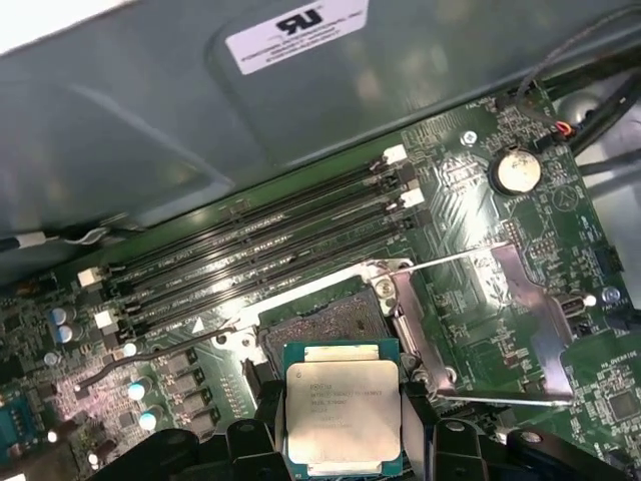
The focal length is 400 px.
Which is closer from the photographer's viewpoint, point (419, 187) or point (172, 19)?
point (172, 19)

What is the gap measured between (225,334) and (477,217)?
0.436 feet

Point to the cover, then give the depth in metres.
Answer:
(544,323), 0.188 metres

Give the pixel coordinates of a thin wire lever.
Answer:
(151,354)

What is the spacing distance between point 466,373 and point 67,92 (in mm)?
188

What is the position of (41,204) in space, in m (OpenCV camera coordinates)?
(-0.088, -0.013, 0.125)

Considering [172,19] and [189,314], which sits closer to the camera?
[172,19]

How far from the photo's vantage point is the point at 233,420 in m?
0.191

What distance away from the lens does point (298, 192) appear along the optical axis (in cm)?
19.0

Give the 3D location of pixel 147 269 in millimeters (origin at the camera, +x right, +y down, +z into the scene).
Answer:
(-82, 12, 192)

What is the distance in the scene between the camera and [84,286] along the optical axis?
176 mm

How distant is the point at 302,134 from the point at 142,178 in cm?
6.0

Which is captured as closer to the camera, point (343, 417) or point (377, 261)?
point (343, 417)

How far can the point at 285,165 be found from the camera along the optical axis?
185 millimetres

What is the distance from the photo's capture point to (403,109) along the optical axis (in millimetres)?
170

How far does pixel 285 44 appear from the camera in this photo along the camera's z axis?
0.280 feet

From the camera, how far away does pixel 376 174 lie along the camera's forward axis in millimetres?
186

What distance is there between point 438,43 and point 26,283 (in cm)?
20.6

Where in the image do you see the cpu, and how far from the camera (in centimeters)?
(343, 405), 14.9 centimeters

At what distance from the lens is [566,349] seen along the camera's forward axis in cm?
19.0
